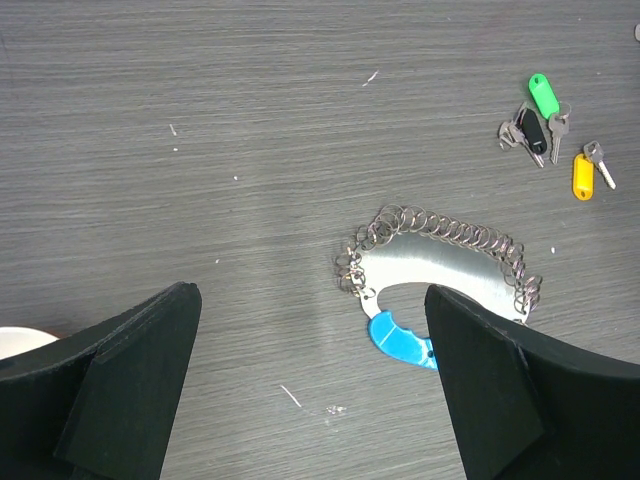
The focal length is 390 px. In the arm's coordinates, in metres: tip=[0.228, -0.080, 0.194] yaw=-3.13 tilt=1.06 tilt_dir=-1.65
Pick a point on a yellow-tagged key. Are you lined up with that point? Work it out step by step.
Yellow-tagged key: pixel (583, 167)
Going straight down, the gripper lands at: (281, 301)
Gap right in the picture ≈ 0.299 m
Gap up in the picture ≈ 0.131 m
Picture right, in the arm's axes = (cos(yaw), sin(yaw)) = (cos(-3.13), sin(-3.13)) = (-1.000, -0.012)
Picture up, in the arm's axes = (-sin(yaw), cos(yaw)) = (0.012, -1.000)
Move = gap right × picture right + gap up × picture up = 0.299 × (-1.000, -0.012) + 0.131 × (0.012, -1.000) = (-0.297, -0.135) m
New position = tip + move = (0.228, -0.080) + (-0.297, -0.135) = (-0.069, -0.215) m
Distance to move = √((-0.297)² + (-0.135)²) = 0.326 m
Lined up (within 0.02 m)? 0.326 ≥ 0.02, so no
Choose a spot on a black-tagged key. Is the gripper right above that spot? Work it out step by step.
Black-tagged key: pixel (530, 124)
Going straight down, the gripper lands at: (281, 301)
Gap right in the picture ≈ 0.241 m
Gap up in the picture ≈ 0.170 m
Picture right, in the arm's axes = (cos(yaw), sin(yaw)) = (cos(-3.13), sin(-3.13)) = (-1.000, -0.012)
Picture up, in the arm's axes = (-sin(yaw), cos(yaw)) = (0.012, -1.000)
Move = gap right × picture right + gap up × picture up = 0.241 × (-1.000, -0.012) + 0.170 × (0.012, -1.000) = (-0.239, -0.173) m
New position = tip + move = (0.228, -0.080) + (-0.239, -0.173) = (-0.011, -0.253) m
Distance to move = √((-0.239)² + (-0.173)²) = 0.295 m
Lined up (within 0.02 m)? 0.295 ≥ 0.02, so no
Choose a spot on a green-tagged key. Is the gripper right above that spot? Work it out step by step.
Green-tagged key: pixel (541, 89)
Going straight down, the gripper lands at: (281, 301)
Gap right in the picture ≈ 0.253 m
Gap up in the picture ≈ 0.206 m
Picture right, in the arm's axes = (cos(yaw), sin(yaw)) = (cos(-3.13), sin(-3.13)) = (-1.000, -0.012)
Picture up, in the arm's axes = (-sin(yaw), cos(yaw)) = (0.012, -1.000)
Move = gap right × picture right + gap up × picture up = 0.253 × (-1.000, -0.012) + 0.206 × (0.012, -1.000) = (-0.251, -0.209) m
New position = tip + move = (0.228, -0.080) + (-0.251, -0.209) = (-0.023, -0.289) m
Distance to move = √((-0.251)² + (-0.209)²) = 0.327 m
Lined up (within 0.02 m)? 0.327 ≥ 0.02, so no
